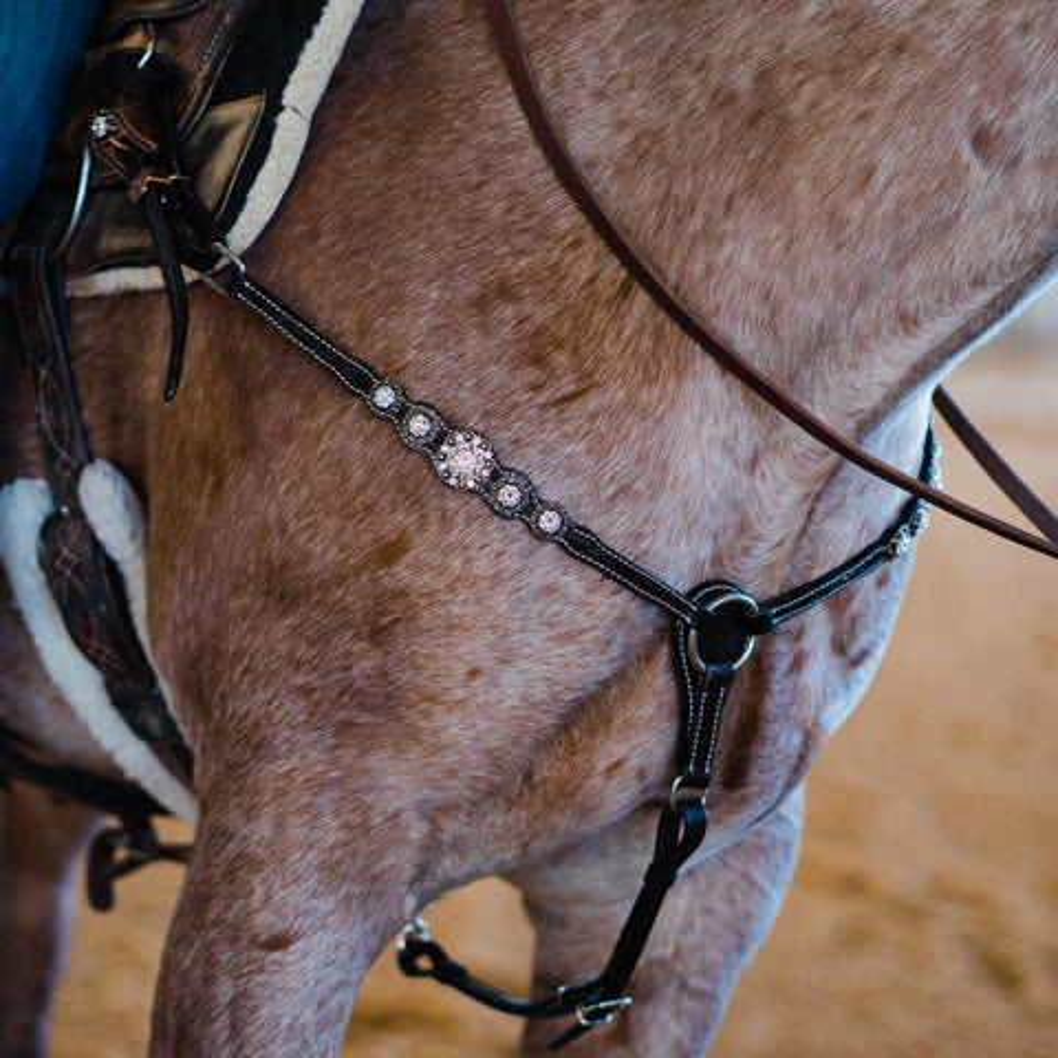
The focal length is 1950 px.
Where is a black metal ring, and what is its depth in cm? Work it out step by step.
Pixel: (713, 609)
Edge pixels: (702, 673), (746, 594)
Span in pixels = sqrt((746 - 702)**2 + (673 - 594)**2) = 90 px
Real span ~ 6.1 cm
Distance from the camera = focal length * real span / span in pixels = 1950 * 6.1 / 90 = 132.2 cm
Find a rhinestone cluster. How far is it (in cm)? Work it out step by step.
Pixel: (466, 461)
Edge pixels: (371, 389), (563, 532)
Span in pixels = sqrt((563 - 371)**2 + (532 - 389)**2) = 239 px
Real span ~ 15.7 cm
Distance from the camera = focal length * real span / span in pixels = 1950 * 15.7 / 239 = 128.1 cm
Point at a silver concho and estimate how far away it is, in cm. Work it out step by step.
Pixel: (466, 461)
Edge pixels: (455, 430), (474, 490)
Span in pixels = sqrt((474 - 455)**2 + (490 - 430)**2) = 63 px
Real span ~ 4.1 cm
Distance from the camera = focal length * real span / span in pixels = 1950 * 4.1 / 63 = 126.9 cm
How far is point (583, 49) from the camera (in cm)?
129.5
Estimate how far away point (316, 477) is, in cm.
130.7
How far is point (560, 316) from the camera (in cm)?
128.2
